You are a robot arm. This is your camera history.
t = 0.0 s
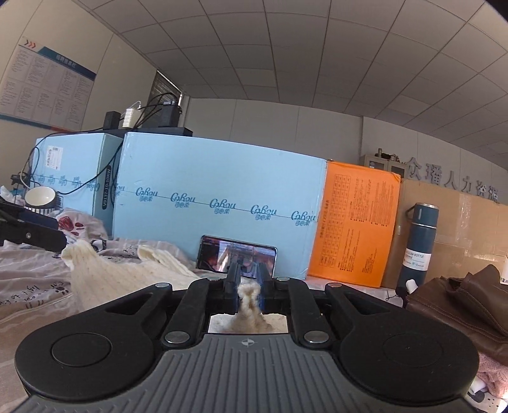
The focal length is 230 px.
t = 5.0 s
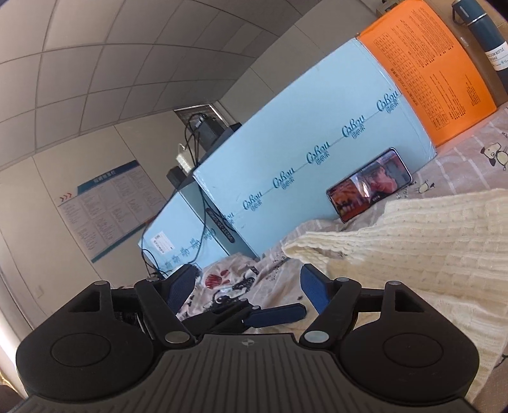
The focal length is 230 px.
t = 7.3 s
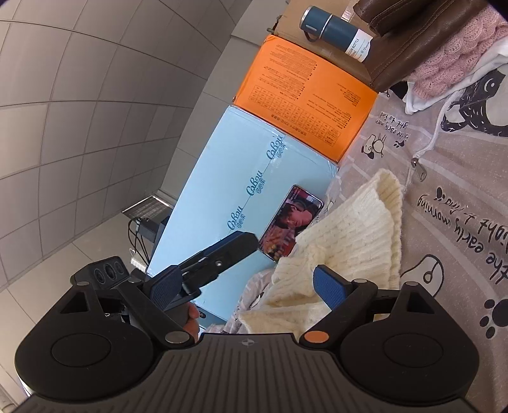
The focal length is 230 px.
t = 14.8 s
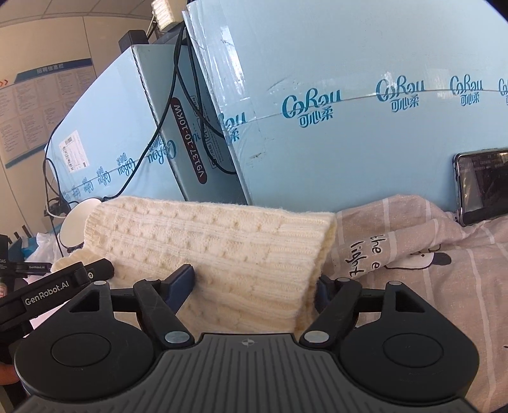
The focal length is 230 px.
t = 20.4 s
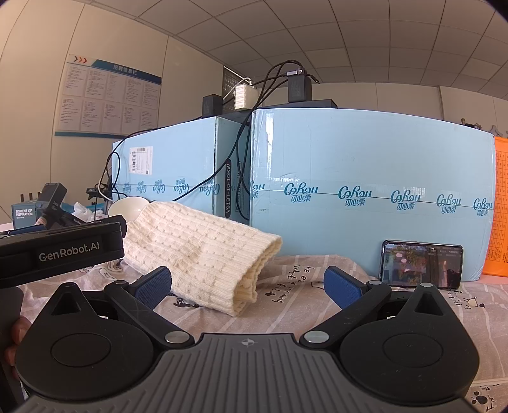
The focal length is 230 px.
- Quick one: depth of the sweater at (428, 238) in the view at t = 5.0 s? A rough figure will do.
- 181 mm
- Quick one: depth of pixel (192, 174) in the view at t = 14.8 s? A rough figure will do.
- 274 mm
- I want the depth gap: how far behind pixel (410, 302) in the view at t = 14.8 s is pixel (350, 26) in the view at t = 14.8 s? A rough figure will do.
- 67 mm
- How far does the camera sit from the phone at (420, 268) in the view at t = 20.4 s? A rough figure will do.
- 279 mm
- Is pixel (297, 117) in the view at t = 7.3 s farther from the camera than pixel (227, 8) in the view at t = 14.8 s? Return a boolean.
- true
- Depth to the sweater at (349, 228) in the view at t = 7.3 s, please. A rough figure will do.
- 213 mm
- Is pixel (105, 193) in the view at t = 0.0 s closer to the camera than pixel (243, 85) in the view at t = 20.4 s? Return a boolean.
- false
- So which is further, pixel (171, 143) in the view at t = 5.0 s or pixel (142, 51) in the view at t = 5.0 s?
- pixel (171, 143) in the view at t = 5.0 s
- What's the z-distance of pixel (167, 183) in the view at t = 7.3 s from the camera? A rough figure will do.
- 4516 mm
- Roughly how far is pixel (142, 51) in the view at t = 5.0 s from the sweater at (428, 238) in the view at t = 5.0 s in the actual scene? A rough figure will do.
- 2568 mm
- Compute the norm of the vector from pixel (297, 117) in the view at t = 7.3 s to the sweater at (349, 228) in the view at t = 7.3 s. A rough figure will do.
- 347 mm
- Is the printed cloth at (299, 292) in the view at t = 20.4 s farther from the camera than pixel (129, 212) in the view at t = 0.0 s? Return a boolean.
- false
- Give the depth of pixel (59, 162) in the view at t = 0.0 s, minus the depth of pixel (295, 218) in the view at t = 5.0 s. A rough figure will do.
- 73 mm
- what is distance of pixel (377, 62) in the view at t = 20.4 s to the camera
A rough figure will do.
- 2465 mm
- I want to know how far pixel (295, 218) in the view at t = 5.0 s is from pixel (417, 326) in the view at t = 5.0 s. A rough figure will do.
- 421 mm
